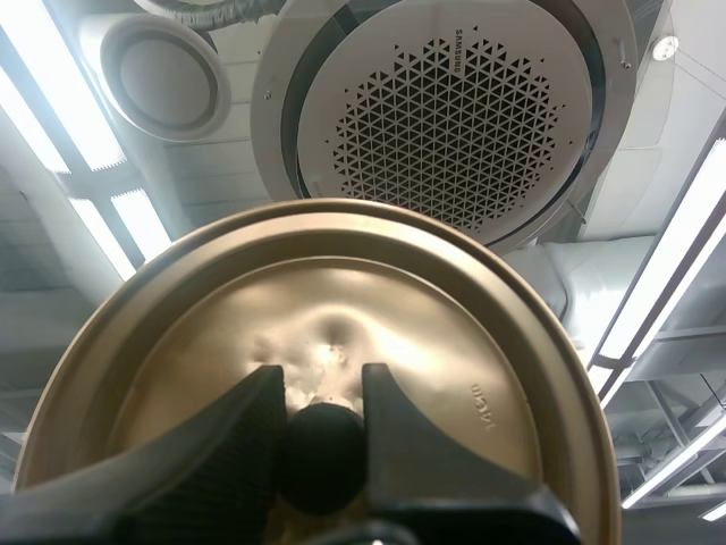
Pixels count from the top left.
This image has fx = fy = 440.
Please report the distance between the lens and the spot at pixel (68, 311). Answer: Depth: 219.1 centimeters.
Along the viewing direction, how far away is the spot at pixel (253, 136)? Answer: Close to 109.3 centimeters.
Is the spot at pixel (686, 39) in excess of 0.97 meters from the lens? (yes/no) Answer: Yes
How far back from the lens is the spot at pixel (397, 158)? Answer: Maybe 110.6 centimeters.
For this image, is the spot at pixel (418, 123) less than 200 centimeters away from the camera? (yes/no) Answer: Yes
